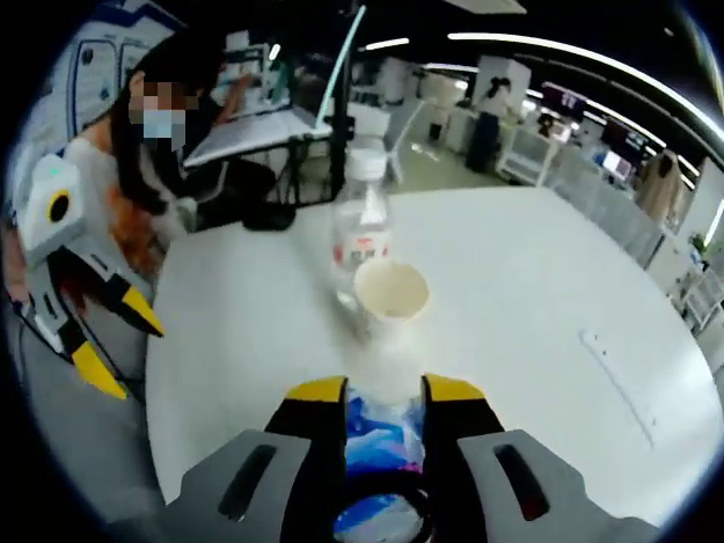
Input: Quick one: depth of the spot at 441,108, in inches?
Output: 134.4 inches
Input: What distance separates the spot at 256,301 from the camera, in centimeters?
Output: 28.7 centimeters
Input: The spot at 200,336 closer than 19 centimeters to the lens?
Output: No
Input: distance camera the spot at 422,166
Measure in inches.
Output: 112.3 inches
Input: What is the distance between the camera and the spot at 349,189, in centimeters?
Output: 20.5 centimeters
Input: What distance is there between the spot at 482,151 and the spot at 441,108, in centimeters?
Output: 140.6 centimeters
